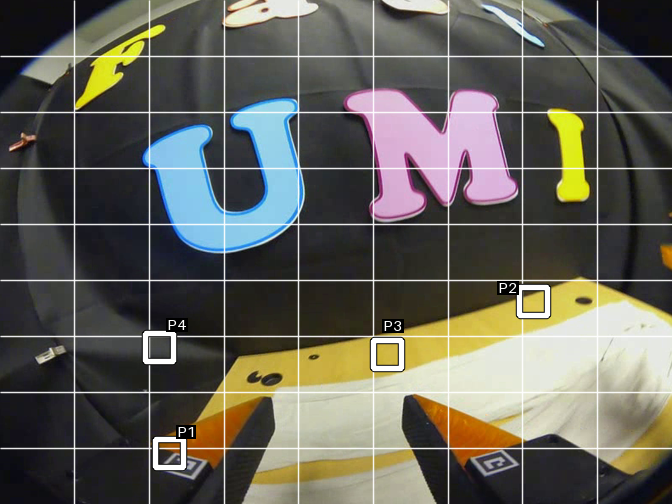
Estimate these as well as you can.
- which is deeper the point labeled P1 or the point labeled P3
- the point labeled P3
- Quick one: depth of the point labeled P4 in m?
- around 0.557 m
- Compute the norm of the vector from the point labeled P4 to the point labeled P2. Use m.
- around 1.019 m
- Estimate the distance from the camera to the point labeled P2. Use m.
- around 0.596 m
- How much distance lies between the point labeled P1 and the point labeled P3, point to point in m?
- around 0.557 m
